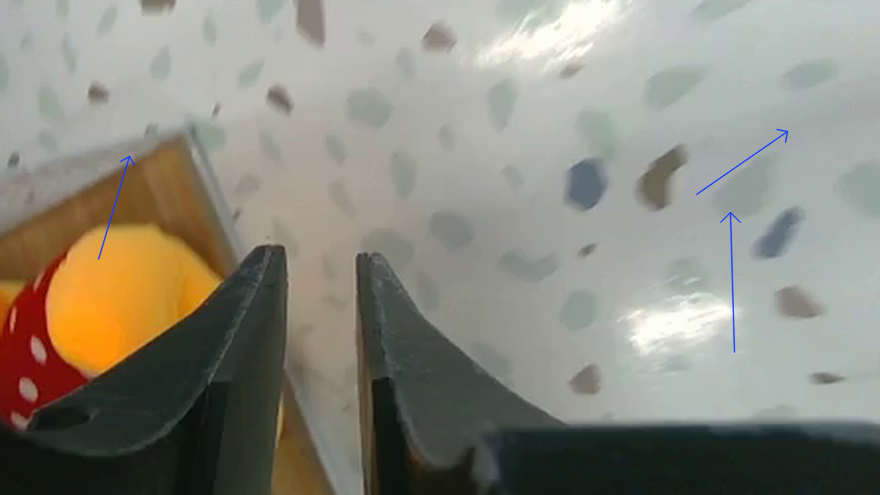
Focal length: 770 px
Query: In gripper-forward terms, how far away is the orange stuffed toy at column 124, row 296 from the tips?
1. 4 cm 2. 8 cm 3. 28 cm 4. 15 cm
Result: 1
